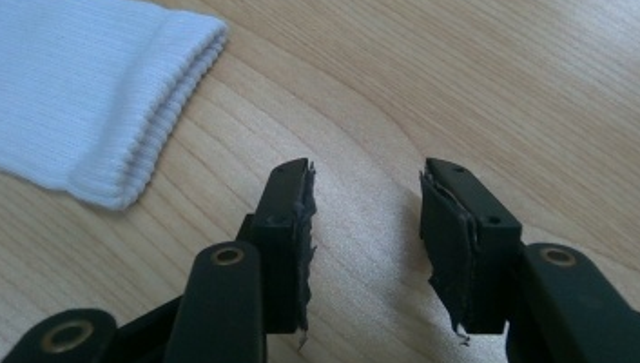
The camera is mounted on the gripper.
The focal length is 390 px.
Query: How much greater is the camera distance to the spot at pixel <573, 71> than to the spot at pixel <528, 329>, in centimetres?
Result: around 6.6cm
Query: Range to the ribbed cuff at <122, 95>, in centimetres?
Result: around 12.9cm
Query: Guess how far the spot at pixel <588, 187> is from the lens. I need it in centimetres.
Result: around 11.7cm
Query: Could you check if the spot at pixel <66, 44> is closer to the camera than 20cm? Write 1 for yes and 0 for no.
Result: 1
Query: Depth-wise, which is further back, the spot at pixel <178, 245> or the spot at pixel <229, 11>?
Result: the spot at pixel <229, 11>
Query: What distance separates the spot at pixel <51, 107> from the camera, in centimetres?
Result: around 13.3cm
